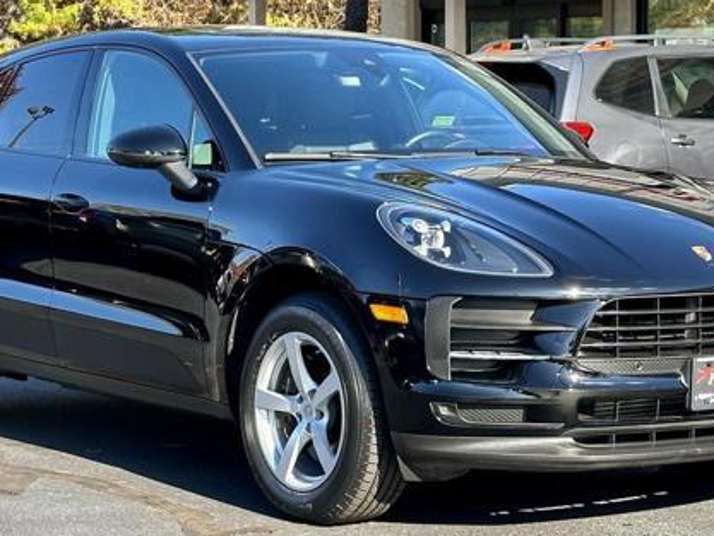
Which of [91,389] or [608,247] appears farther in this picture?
[91,389]

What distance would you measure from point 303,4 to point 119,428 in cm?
4491

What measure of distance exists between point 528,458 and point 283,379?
1.01 m

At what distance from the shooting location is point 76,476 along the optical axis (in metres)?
7.61

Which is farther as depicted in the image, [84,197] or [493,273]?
[84,197]

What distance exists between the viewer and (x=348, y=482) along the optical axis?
645 centimetres

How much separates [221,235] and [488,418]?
129 cm

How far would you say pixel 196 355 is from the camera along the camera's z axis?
709cm

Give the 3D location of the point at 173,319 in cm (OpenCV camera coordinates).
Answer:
(-66, 19, 719)

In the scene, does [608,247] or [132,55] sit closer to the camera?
[608,247]

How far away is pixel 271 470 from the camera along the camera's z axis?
6.79 m

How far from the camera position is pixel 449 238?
20.9ft

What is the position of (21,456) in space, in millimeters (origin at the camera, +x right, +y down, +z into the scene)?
(-1361, 764, 8056)

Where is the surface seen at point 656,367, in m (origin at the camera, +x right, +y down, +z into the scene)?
(0.95, 0.31, 6.28)

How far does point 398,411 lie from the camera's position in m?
6.29

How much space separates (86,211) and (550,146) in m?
1.83

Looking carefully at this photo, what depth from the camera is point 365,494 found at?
21.3ft

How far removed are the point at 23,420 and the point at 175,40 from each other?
2.16 meters

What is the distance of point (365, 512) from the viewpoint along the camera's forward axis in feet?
21.5

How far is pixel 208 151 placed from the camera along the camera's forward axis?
7277 millimetres

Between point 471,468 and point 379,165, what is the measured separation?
1.30 meters
